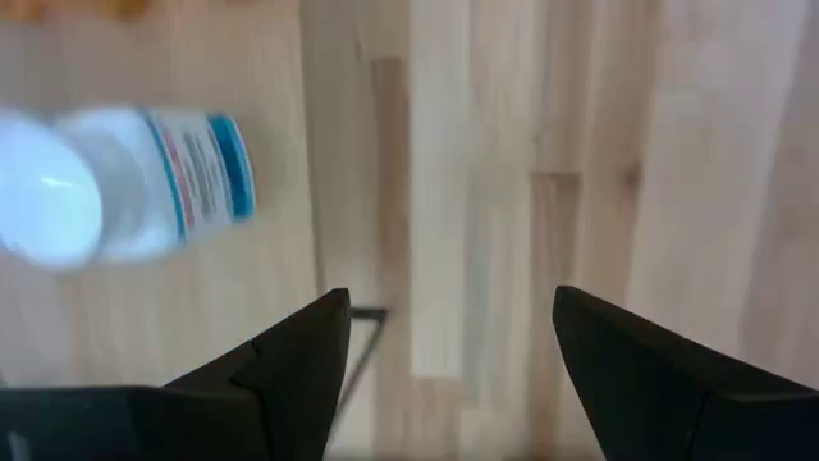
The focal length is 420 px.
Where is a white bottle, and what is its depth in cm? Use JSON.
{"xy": [126, 179], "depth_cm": 12.4}
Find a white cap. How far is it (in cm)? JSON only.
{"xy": [49, 187], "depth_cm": 11.9}
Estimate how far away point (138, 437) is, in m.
0.04
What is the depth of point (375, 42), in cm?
31.1
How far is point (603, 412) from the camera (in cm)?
8.5
